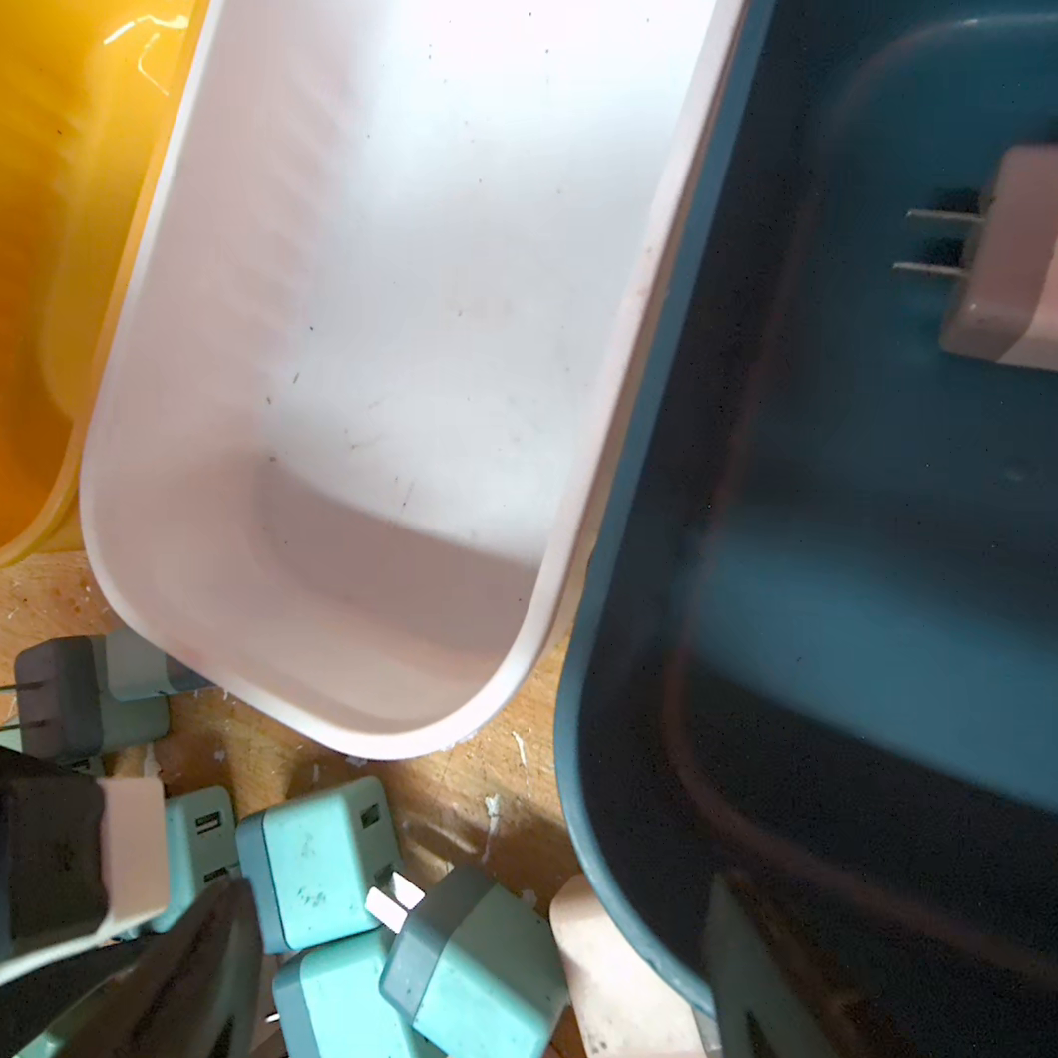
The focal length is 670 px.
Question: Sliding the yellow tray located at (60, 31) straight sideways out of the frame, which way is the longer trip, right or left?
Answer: right

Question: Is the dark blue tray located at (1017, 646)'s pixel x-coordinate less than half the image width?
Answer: no

